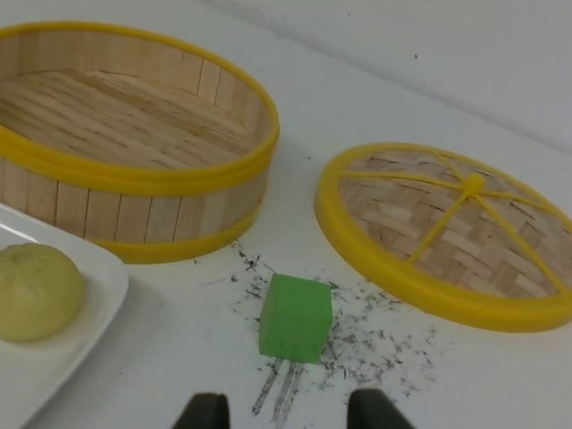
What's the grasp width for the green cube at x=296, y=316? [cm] 4.1 centimeters
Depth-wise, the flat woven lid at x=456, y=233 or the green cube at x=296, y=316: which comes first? the green cube
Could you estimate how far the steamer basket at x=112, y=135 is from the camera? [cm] 50.7 centimeters
